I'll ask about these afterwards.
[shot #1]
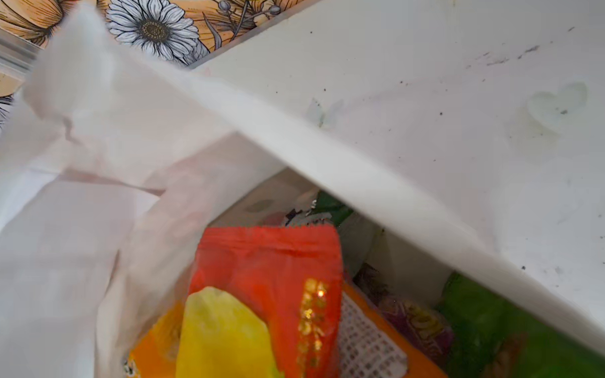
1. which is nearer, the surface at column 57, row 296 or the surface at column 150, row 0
The surface at column 57, row 296.
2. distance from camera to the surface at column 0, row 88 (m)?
0.494m.
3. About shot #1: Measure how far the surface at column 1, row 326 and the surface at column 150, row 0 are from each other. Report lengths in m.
0.460m.
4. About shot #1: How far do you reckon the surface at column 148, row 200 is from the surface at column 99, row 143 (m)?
0.031m.
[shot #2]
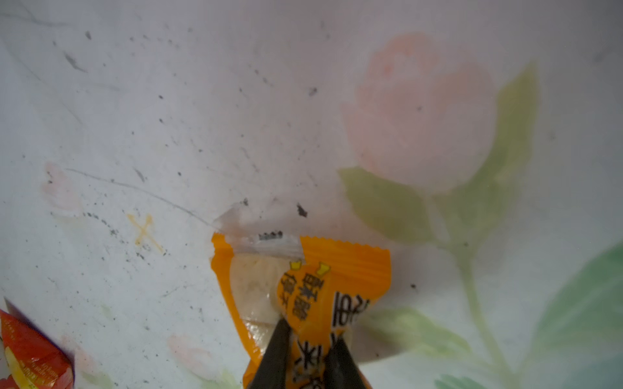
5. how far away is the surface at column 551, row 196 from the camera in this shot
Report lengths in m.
0.065m.
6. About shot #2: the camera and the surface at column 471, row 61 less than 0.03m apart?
Nope.
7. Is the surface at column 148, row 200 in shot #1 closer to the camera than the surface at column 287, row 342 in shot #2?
Nope.
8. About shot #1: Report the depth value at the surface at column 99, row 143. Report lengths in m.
0.078m.
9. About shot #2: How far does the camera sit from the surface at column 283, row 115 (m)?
0.080m.
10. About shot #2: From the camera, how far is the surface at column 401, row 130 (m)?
0.070m.
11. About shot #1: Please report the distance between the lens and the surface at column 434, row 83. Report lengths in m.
0.324m.
